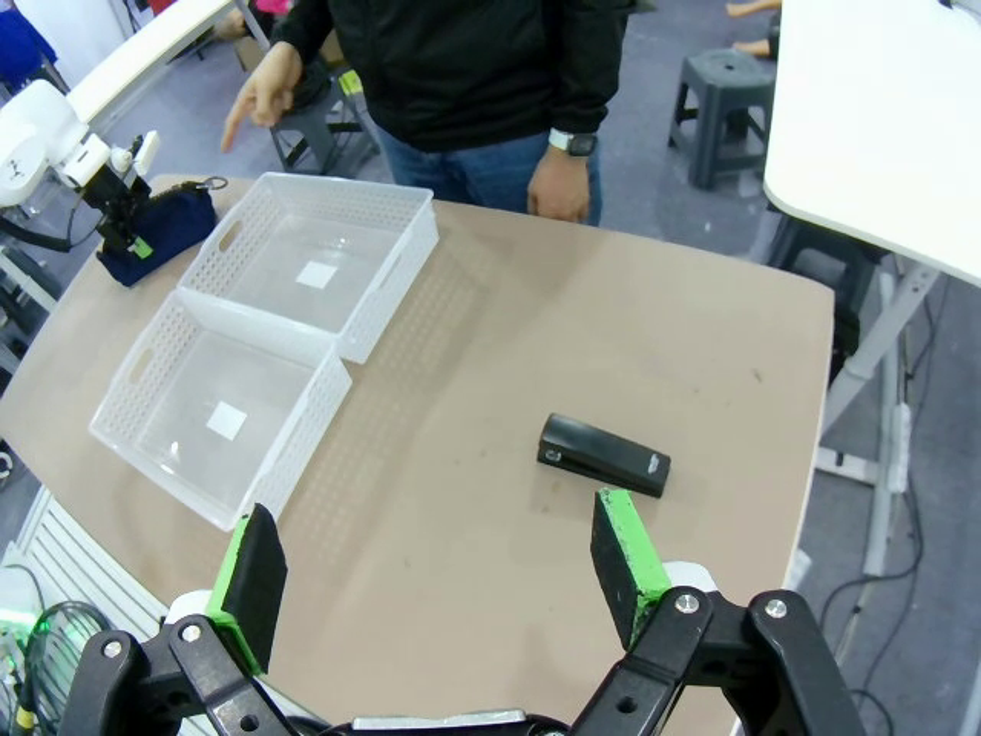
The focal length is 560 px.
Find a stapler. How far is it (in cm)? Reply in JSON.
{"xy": [603, 454], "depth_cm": 45.4}
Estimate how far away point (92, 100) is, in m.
1.297
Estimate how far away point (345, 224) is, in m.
0.714
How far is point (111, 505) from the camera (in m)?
0.580
